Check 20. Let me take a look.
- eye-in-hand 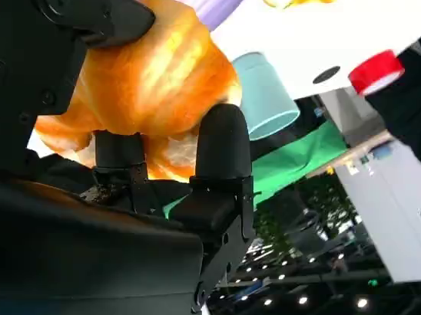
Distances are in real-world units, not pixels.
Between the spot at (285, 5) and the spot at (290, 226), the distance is 2200 mm.
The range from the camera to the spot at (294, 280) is 3870 mm.
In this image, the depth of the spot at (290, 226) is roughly 2303 mm.
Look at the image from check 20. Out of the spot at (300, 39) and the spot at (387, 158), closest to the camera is the spot at (300, 39).
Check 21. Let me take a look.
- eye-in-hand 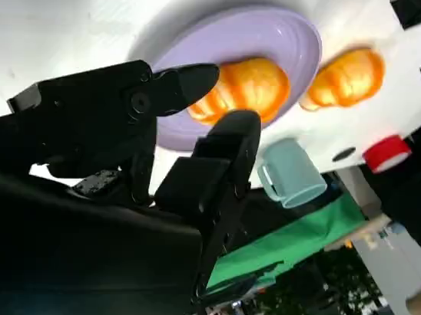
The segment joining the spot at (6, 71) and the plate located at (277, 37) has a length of 228 mm.
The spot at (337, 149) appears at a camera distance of 643 mm.
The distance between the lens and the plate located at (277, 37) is 283 mm.
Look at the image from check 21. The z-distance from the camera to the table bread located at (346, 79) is 345 mm.
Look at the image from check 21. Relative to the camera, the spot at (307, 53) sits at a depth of 304 mm.
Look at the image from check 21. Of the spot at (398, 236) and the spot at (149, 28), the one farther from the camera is the spot at (398, 236).
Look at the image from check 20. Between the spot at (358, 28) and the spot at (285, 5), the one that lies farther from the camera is the spot at (358, 28).
